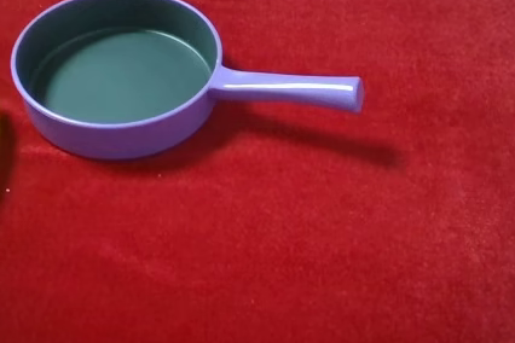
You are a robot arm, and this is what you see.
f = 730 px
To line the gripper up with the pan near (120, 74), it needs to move 3 inches to the left.
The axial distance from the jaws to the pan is 16 inches.
